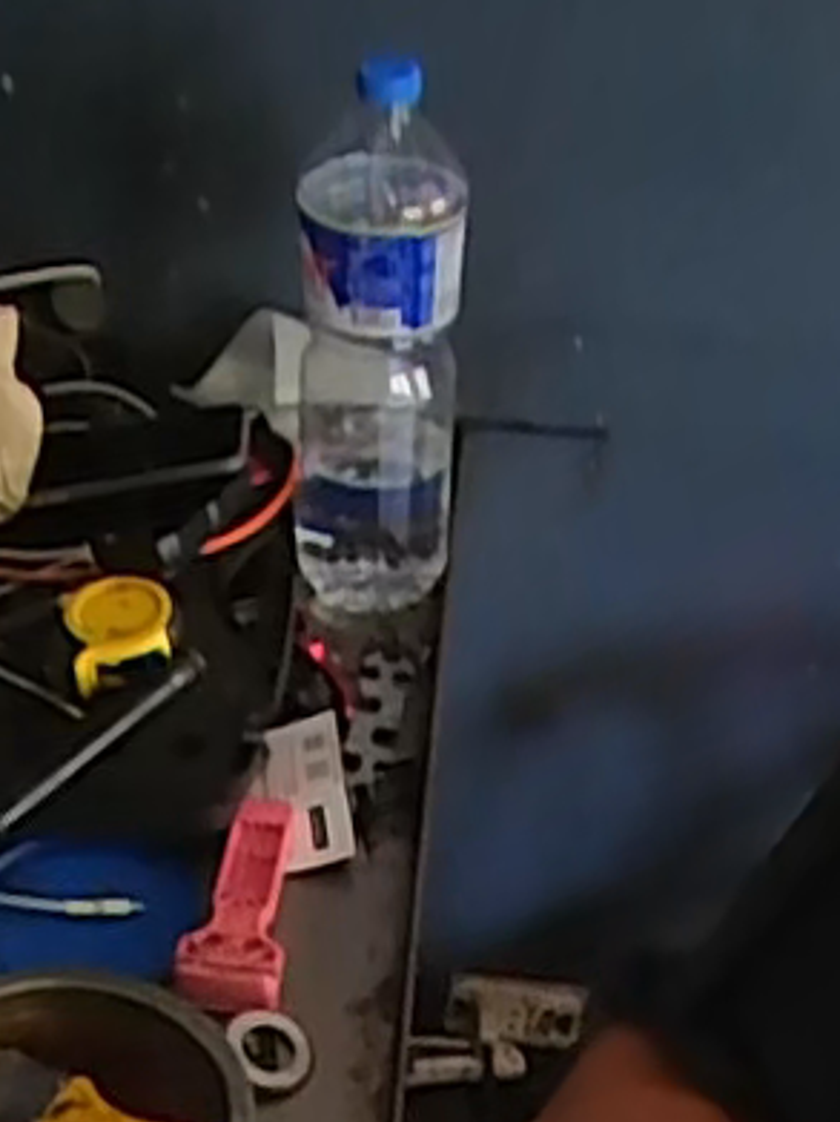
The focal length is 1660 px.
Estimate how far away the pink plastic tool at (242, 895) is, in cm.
76.0
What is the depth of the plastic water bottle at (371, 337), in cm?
90.8
